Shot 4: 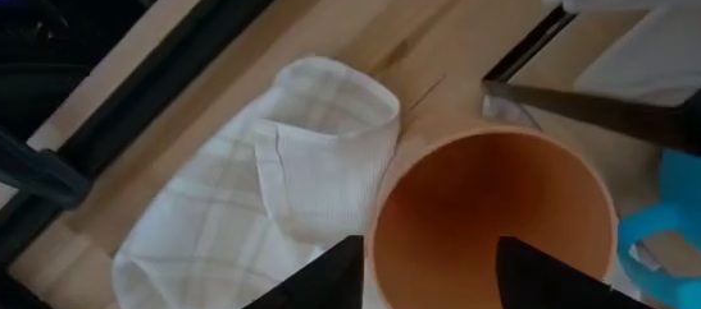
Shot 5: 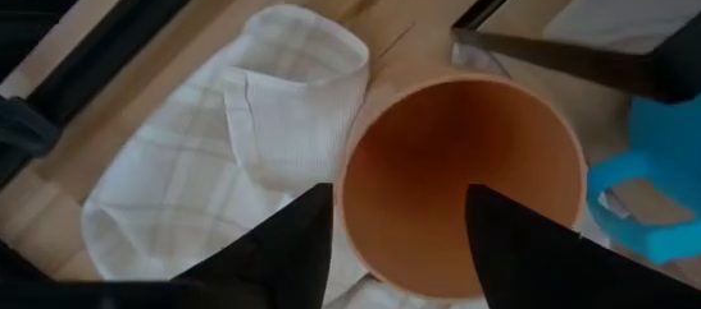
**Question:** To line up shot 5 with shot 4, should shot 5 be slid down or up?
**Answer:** down

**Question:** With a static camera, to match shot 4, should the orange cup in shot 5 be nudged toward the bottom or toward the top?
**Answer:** toward the bottom

